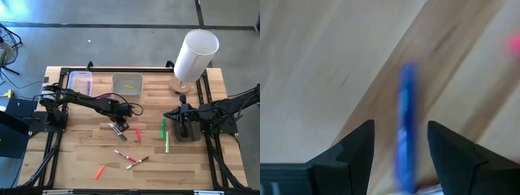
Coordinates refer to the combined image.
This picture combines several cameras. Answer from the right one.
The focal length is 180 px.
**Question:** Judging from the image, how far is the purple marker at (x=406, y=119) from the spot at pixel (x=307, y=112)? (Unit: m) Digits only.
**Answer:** 0.065

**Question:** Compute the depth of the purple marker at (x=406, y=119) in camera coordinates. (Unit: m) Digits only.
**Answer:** 0.117

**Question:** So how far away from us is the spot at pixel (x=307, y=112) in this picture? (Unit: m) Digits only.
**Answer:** 0.113

